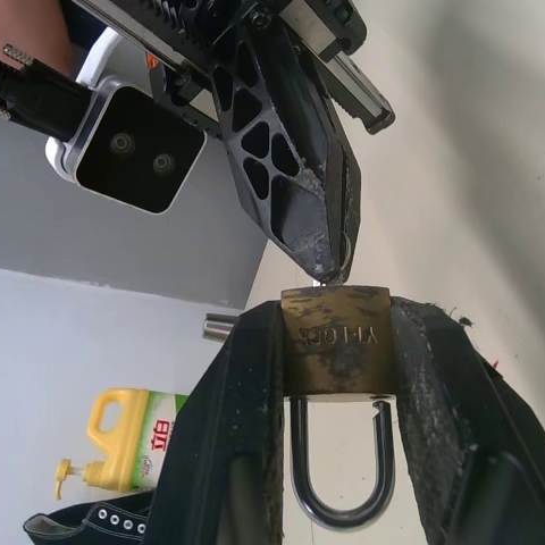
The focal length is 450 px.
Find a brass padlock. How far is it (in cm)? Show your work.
Pixel: (340, 346)
Endpoints: (337, 286), (340, 396)
Apparent size = √((340 - 337)² + (396 - 286)²) = 110 px
True size ≈ 2.4 cm
Distance = focal length · true size / apparent size = 450 · 2.4 / 110 = 9.8 cm
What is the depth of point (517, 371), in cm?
16.5
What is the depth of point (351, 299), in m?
0.100
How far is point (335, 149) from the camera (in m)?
0.111
